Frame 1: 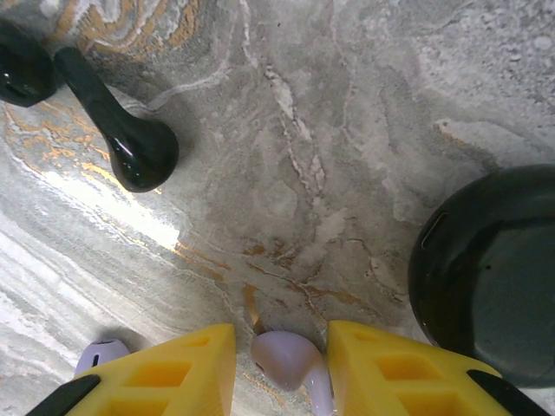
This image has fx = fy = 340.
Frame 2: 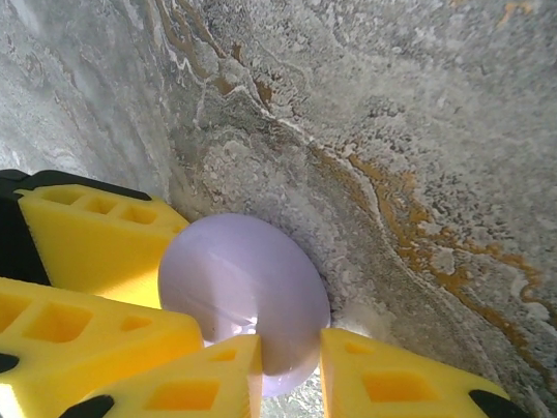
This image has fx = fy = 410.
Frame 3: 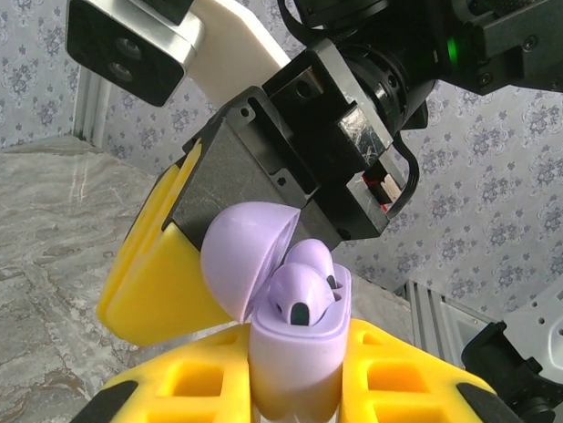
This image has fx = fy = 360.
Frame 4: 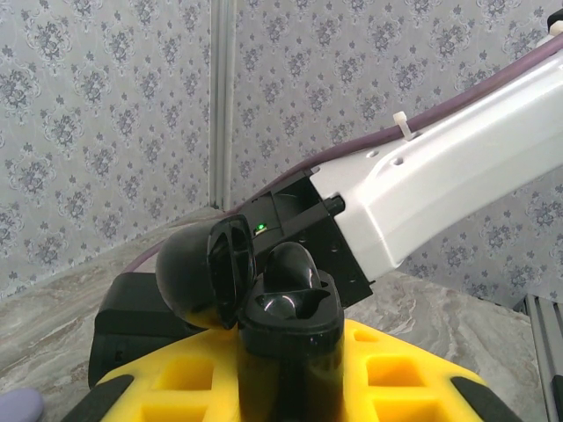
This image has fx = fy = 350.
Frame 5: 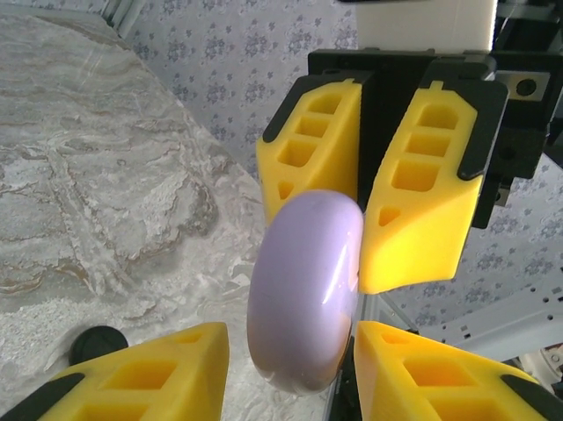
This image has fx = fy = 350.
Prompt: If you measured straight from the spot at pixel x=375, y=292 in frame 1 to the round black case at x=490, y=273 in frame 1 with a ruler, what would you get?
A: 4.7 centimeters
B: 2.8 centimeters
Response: B

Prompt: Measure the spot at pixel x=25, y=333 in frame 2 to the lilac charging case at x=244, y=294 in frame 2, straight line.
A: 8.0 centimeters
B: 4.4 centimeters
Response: B

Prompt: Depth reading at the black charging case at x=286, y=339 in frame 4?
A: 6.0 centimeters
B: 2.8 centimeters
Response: A

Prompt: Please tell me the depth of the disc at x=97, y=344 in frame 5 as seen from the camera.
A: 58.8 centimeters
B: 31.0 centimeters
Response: B

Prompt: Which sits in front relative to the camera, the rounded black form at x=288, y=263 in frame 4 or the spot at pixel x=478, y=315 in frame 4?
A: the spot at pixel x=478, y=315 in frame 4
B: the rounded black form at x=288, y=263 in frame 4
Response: B

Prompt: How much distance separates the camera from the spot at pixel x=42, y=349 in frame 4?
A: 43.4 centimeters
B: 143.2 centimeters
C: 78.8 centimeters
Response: A

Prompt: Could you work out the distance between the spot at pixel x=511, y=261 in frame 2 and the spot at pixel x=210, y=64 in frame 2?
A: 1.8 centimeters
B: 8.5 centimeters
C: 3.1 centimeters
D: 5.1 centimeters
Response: B

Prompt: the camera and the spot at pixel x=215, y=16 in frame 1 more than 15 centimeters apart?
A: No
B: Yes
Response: A

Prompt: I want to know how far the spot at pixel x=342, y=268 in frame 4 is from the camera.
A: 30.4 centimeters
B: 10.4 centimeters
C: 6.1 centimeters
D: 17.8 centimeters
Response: D

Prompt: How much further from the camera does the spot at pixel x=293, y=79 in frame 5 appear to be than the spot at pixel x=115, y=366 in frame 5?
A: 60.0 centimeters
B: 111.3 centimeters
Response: A

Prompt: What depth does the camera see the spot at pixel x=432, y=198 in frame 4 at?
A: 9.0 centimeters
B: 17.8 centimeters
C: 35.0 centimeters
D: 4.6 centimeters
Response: B

